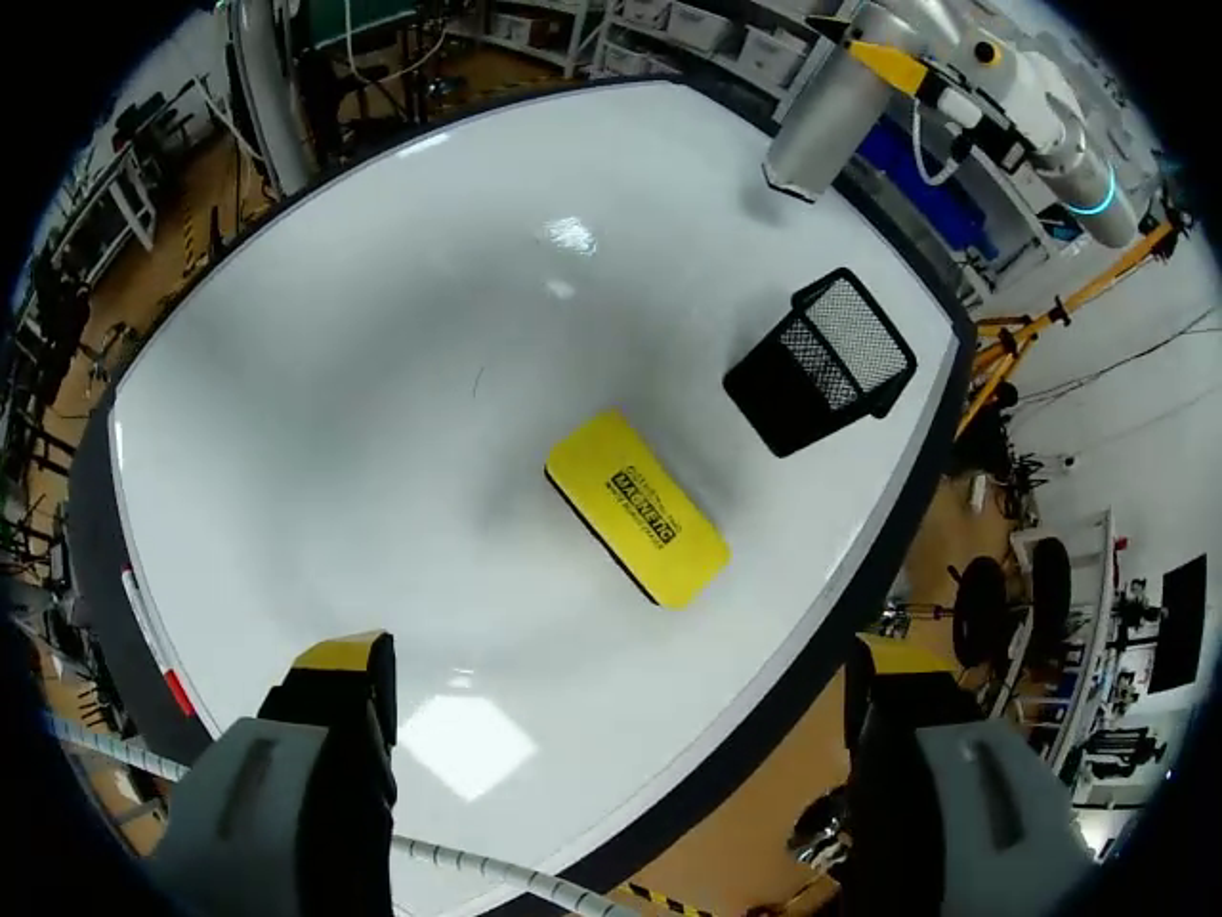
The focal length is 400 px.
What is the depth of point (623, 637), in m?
0.218
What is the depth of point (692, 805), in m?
0.198
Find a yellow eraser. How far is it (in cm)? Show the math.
Position in the image: (604, 469)
Opposite edges: (573, 433), (701, 588)
Apparent span = √((701 - 573)² + (588 - 433)²) = 201 px
Physical span ≈ 10.9 cm
Depth = focal length · physical span / apparent span = 400 · 10.9 / 201 = 21.7 cm
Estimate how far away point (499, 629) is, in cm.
20.4
